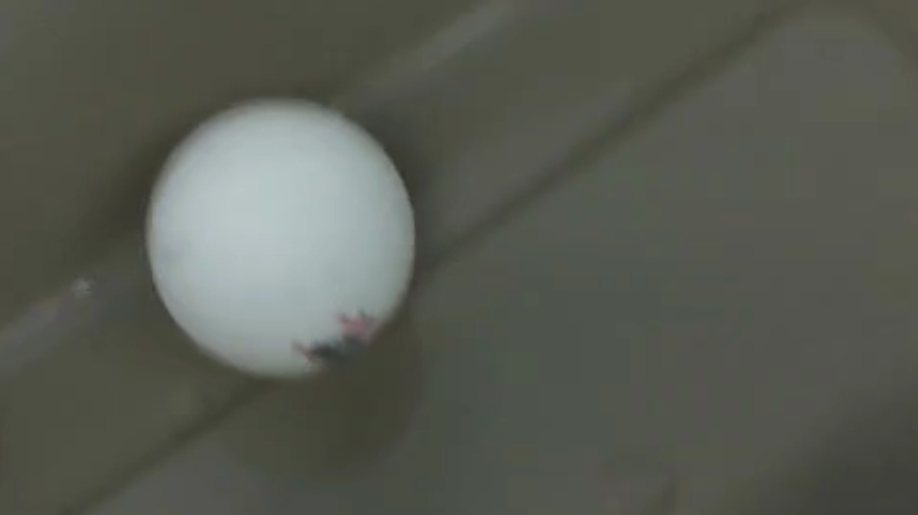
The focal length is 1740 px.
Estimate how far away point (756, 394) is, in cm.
26.2
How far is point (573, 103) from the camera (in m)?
0.297
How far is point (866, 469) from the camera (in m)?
0.253
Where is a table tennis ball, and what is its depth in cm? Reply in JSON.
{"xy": [282, 213], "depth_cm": 25.8}
